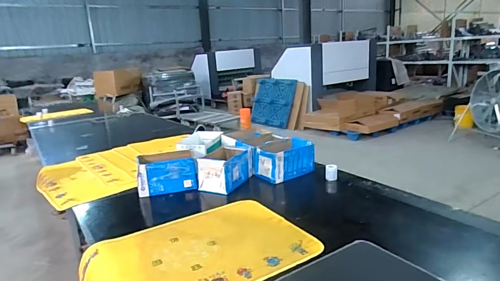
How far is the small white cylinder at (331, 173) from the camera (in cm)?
172.7
